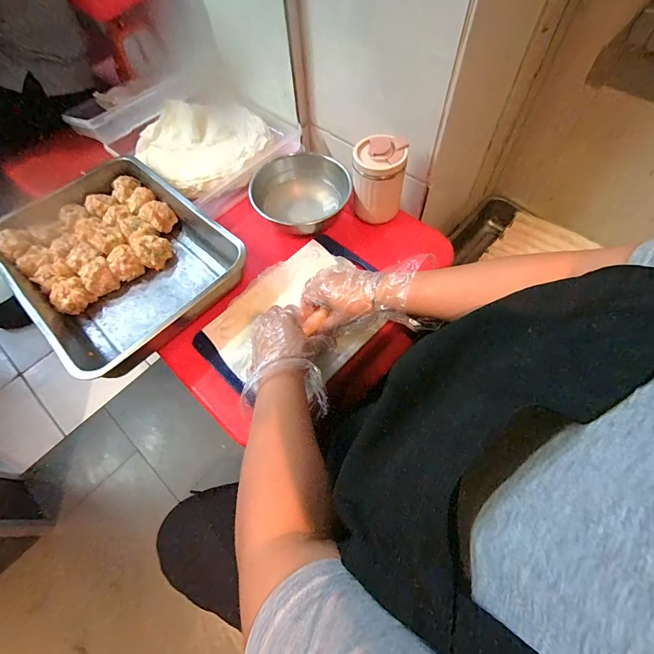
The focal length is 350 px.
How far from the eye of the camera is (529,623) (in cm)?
10.7

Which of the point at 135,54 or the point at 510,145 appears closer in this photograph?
the point at 510,145

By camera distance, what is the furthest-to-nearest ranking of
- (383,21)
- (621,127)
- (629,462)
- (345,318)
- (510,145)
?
(510,145), (621,127), (383,21), (345,318), (629,462)

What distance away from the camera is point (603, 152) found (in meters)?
0.696

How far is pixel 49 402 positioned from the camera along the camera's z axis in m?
1.122

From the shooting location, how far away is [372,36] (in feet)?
1.956

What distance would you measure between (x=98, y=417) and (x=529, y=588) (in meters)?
1.241

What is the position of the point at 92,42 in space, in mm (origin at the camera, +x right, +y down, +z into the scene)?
(-592, -718, 888)

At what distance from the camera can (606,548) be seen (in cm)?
11.4

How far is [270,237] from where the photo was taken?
2.115ft

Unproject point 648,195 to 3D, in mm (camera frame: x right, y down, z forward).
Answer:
(624, -256, 684)

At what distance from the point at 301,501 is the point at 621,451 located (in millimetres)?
194

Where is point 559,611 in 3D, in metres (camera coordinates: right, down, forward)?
(0.068, 0.083, 0.103)

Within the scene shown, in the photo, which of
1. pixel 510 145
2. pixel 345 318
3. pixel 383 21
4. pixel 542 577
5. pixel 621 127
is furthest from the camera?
pixel 510 145

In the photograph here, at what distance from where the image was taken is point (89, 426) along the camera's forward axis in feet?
3.491

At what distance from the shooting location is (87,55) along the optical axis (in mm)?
914

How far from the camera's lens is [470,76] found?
28.28 inches

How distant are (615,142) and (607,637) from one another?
86.5cm

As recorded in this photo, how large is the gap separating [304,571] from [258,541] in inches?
1.98

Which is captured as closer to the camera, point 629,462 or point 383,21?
point 629,462

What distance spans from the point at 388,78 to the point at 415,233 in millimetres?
306

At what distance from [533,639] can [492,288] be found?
30.5 cm

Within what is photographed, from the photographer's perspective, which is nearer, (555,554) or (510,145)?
(555,554)
